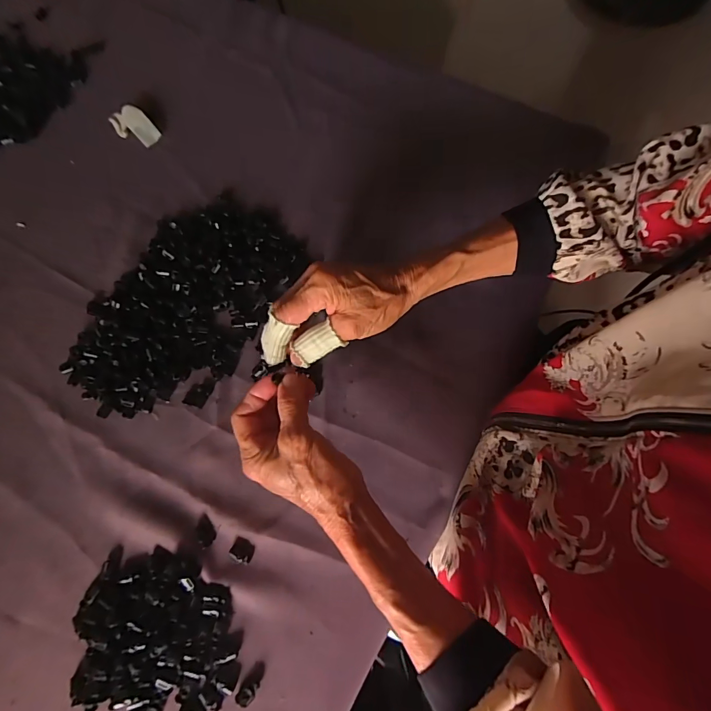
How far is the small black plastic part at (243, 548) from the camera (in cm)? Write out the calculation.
Edge pixels: (248, 539), (236, 561)
Physical size ≈ 2.4 cm
Apparent size = √((248 − 236)² + (561 − 539)²) = 25 px
Focal length ≈ 400 px
Depth = focal length × physical size ÷ apparent size = 400 × 2.4 ÷ 25 = 38.4 cm
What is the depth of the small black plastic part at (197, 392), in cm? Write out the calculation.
Edge pixels: (209, 376), (190, 406)
Physical size ≈ 3.6 cm
Apparent size = √((209 − 190)² + (406 − 376)²) = 36 px
Depth = focal length × physical size ÷ apparent size = 400 × 3.6 ÷ 36 = 40.0 cm
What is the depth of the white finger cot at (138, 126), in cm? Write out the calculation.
Edge pixels: (121, 107), (153, 145)
Physical size ≈ 6.2 cm
Apparent size = √((153 − 121)² + (145 − 107)²) = 50 px
Depth = focal length × physical size ÷ apparent size = 400 × 6.2 ÷ 50 = 49.6 cm
